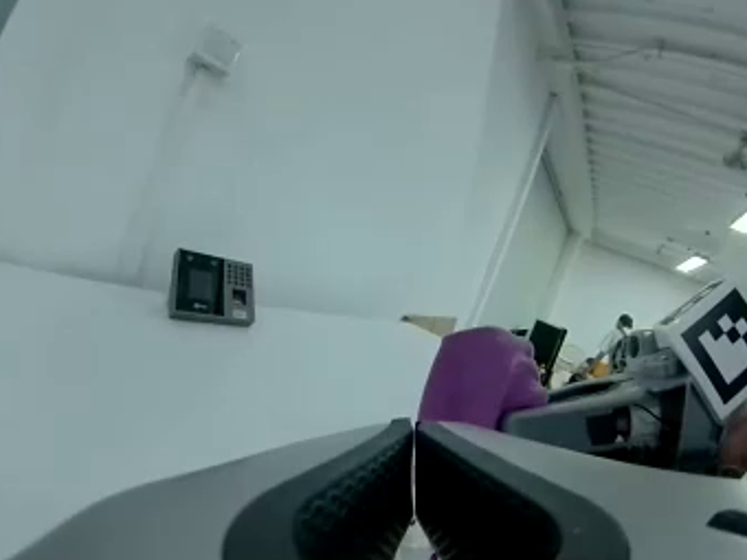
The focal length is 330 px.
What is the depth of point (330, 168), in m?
0.915
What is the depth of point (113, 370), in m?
0.313
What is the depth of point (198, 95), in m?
0.571
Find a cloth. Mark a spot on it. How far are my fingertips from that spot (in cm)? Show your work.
Where the fingertips would meet: at (433, 421), depth ≈ 11.0 cm
Cloth: at (477, 374), depth ≈ 23.2 cm
Forward = object depth − fingertip depth = 23.2 − 11.0 = 12.2 cm
Right of the fingertips ≈ 4.1 cm
Down from the fingertips ≈ 2.3 cm
Distance = √(forward² + right² + down²) = √(12.2² + 4.1² + 2.3²) = 13.1 cm
